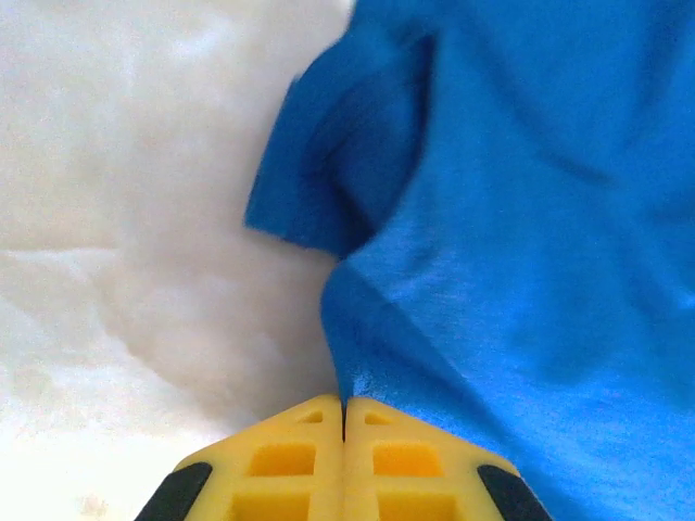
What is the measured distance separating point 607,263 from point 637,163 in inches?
1.62

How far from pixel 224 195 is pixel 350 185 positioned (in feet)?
0.11

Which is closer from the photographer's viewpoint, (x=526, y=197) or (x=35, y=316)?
(x=35, y=316)

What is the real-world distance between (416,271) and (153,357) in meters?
0.08

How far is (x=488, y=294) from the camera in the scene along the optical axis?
0.13 meters

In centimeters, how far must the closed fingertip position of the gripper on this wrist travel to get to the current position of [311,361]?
3.5

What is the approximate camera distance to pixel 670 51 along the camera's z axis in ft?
0.52

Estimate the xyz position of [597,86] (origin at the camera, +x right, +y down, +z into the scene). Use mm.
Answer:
(92, -64, 152)

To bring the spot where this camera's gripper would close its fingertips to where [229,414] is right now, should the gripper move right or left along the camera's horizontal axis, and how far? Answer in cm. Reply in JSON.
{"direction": "left", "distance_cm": 3.2}

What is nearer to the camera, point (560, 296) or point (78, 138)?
point (78, 138)

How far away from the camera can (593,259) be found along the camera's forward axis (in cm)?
14.7

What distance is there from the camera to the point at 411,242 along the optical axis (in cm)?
12.4

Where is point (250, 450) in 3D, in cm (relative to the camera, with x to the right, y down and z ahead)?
(-1.5, 3.0, 6.9)

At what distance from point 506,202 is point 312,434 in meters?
0.10

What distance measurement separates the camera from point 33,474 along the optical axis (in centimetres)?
10.4

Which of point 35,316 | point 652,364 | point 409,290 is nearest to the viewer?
point 35,316

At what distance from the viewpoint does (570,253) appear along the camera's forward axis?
0.14m

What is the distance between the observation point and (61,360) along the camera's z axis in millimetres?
104

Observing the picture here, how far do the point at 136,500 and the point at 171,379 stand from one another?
3.4 cm

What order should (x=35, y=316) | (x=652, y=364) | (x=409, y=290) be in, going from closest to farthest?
(x=35, y=316), (x=409, y=290), (x=652, y=364)

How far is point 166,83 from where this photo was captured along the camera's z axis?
10.8cm

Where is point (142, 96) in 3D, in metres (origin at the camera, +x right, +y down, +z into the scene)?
(-0.050, -0.042, 0.106)

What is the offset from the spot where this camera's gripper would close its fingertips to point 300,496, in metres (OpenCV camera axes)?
(-0.006, -0.002, -0.035)

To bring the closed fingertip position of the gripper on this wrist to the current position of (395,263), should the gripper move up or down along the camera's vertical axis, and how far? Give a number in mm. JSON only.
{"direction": "up", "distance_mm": 34}

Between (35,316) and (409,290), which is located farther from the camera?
(409,290)

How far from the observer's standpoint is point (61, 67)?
0.327 ft

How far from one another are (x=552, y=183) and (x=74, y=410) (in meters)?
0.16
